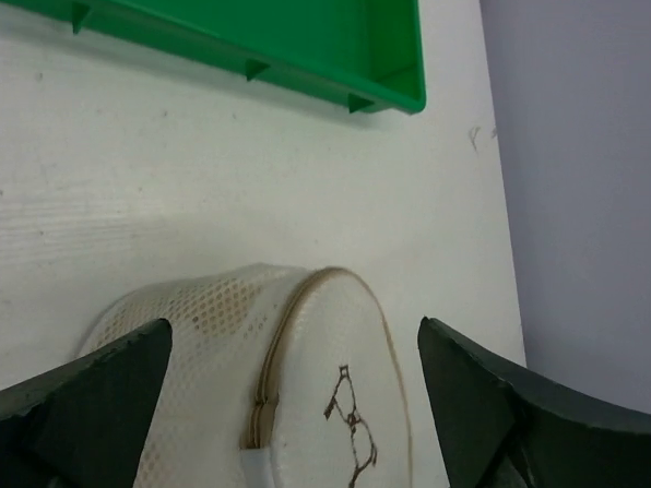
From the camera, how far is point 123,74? 27.9 centimeters
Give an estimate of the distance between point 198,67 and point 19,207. 16.0 centimeters
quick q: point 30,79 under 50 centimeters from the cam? yep
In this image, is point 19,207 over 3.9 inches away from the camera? yep
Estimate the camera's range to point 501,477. 8.4 centimeters
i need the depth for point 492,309 64.9 centimeters
